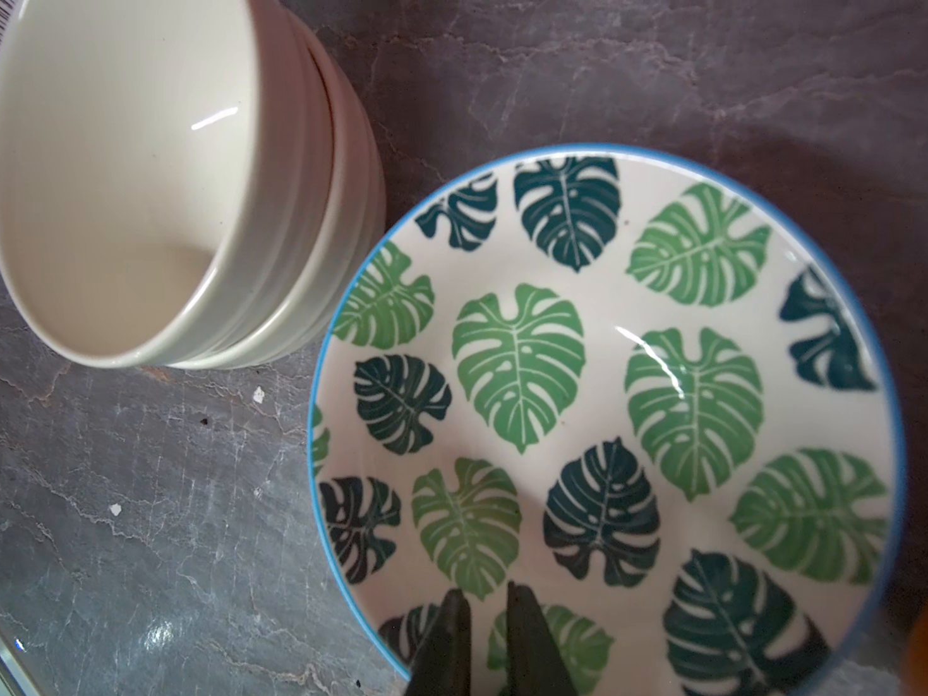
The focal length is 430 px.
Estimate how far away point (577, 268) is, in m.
0.12
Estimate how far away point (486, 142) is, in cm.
17.3
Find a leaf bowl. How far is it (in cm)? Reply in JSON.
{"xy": [605, 403], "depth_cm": 13.2}
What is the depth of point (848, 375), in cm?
8.2
